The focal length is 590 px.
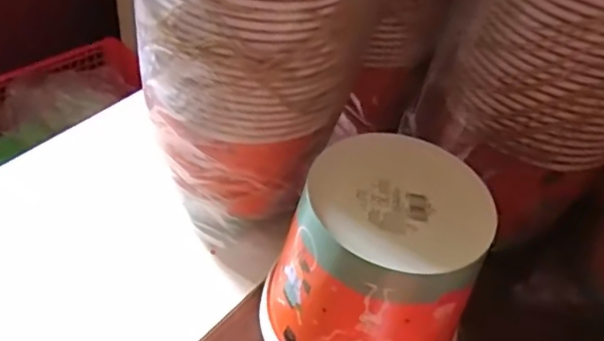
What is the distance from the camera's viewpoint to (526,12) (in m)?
0.447

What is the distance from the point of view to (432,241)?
1.294 feet

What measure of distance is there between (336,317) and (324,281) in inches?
1.11

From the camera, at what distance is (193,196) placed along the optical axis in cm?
51.9

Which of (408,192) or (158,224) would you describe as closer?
(408,192)

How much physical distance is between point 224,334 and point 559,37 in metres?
0.345

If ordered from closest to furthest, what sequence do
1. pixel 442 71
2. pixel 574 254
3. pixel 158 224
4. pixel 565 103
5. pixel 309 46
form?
pixel 309 46
pixel 565 103
pixel 442 71
pixel 574 254
pixel 158 224

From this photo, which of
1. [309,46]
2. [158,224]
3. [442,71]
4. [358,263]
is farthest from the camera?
[158,224]

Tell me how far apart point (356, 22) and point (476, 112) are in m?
0.141

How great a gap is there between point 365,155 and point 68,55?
2.743 feet

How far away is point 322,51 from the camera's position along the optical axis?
1.404ft

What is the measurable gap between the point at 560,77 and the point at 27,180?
1.706ft

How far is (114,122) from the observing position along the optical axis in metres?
0.682

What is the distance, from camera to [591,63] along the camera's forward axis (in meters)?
0.436

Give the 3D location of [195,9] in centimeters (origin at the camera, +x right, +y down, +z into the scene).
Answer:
(-7.3, -10.9, 40.3)

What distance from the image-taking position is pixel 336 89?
1.576 feet

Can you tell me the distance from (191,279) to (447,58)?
439 mm

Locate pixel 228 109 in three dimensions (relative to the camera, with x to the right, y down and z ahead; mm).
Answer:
(-56, -46, 446)

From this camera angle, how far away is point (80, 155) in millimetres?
662

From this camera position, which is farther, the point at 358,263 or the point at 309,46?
the point at 309,46

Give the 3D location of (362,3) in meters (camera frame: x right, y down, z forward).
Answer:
(0.043, -0.120, 0.436)

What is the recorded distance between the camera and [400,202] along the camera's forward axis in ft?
1.389

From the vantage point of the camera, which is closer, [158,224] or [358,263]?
[358,263]
